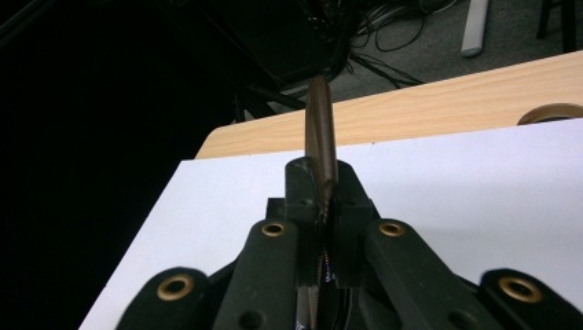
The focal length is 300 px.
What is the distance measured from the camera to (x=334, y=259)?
8.3 cm

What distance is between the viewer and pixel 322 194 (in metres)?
0.088

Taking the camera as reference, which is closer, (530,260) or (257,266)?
(257,266)

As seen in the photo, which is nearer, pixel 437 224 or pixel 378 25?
pixel 437 224

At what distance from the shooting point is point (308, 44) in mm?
1508

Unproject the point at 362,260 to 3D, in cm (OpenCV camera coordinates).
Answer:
(2.0, 2.6, 8.1)

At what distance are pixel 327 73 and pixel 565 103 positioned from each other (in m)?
1.417

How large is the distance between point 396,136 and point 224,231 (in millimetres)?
237

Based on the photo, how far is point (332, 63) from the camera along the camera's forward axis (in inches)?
61.20

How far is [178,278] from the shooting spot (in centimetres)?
6.1

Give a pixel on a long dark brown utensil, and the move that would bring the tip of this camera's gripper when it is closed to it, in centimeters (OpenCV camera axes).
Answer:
(319, 138), offset (0.0, -1.6, -2.3)

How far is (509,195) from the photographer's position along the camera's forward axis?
8.44 inches

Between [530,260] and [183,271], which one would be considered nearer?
[183,271]

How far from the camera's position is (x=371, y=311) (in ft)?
0.234

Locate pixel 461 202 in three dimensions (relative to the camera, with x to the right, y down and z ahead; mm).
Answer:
(133, 29, 232)

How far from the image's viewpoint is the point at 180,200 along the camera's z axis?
1.601 feet

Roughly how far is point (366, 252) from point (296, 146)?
355 millimetres

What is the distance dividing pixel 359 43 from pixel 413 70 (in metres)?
0.473
